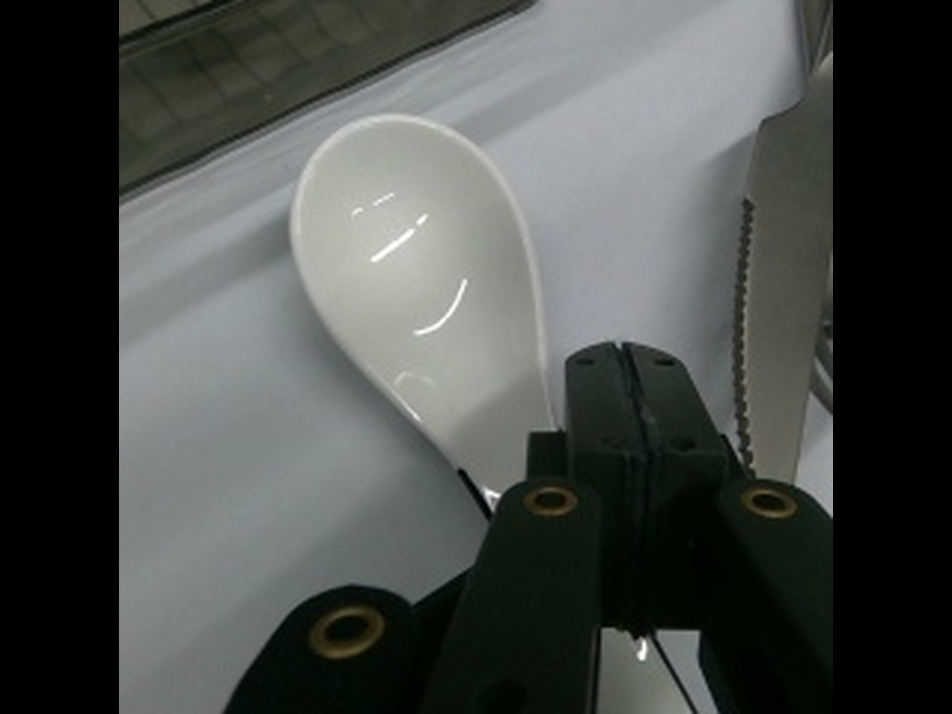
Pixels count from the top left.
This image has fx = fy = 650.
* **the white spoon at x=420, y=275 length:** 63 millimetres
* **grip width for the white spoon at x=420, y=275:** 44 millimetres
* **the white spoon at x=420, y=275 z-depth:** 130 millimetres
